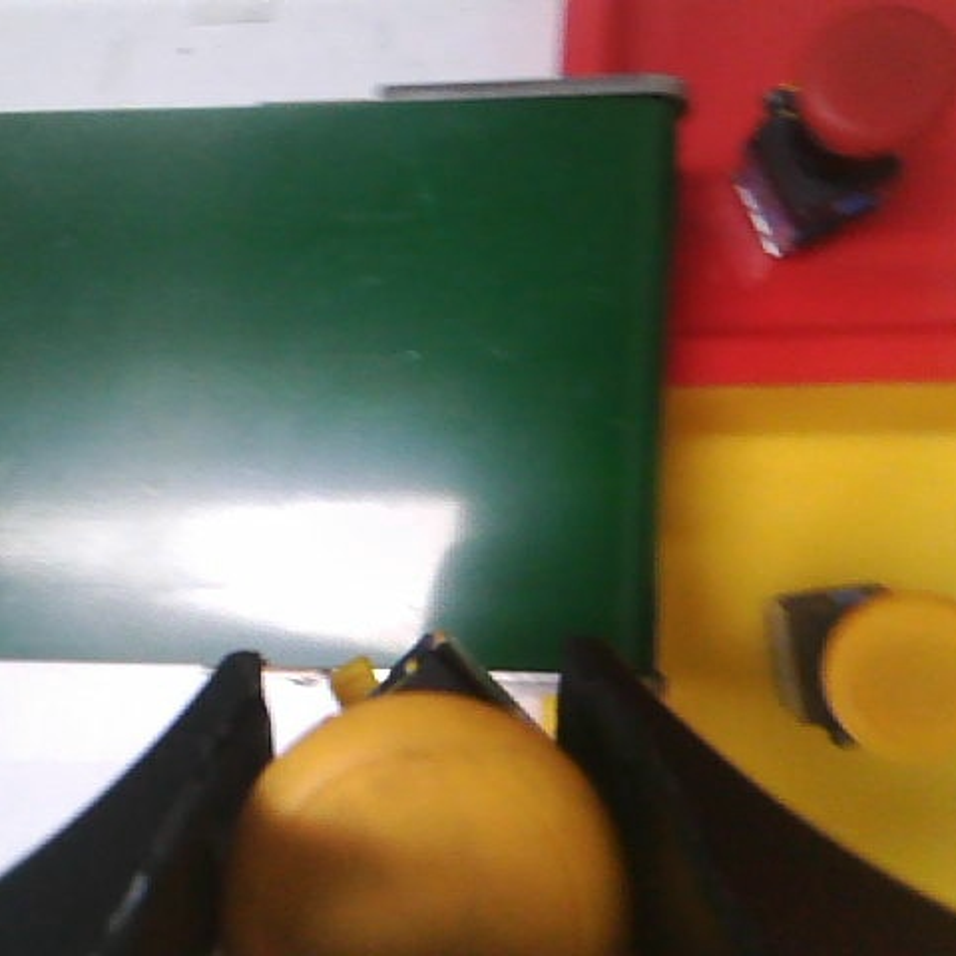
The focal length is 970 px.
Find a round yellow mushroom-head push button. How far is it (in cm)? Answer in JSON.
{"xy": [915, 666], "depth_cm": 21.9}
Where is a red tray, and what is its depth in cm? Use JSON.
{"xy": [933, 289], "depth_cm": 29.6}
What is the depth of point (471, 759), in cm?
9.2
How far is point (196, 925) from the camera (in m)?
0.079
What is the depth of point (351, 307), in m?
0.252
